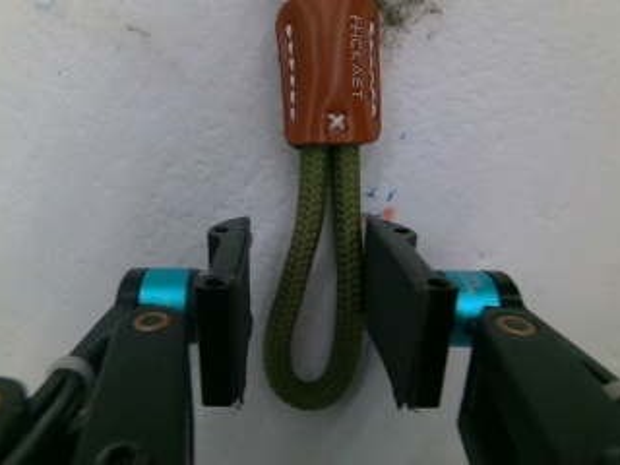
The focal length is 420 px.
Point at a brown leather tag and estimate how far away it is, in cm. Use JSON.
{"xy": [326, 28], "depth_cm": 9.3}
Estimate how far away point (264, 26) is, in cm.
10.9
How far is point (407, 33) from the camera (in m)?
0.106
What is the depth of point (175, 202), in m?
0.116
